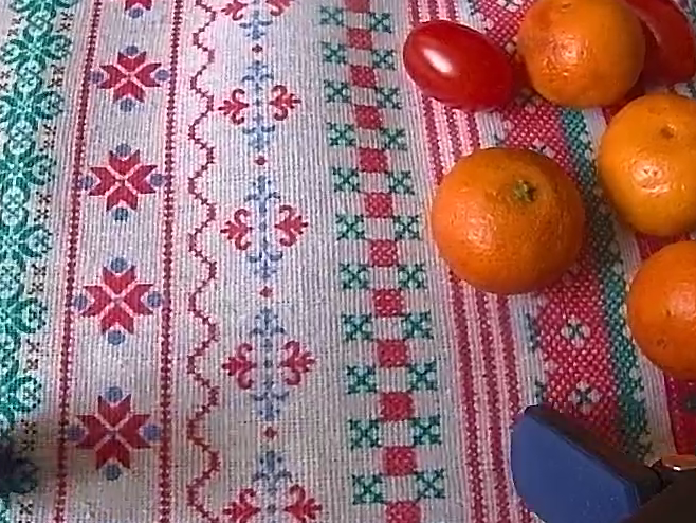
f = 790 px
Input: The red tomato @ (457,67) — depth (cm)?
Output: 17.7 centimetres
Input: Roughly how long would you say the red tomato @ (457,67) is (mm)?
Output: 28 millimetres
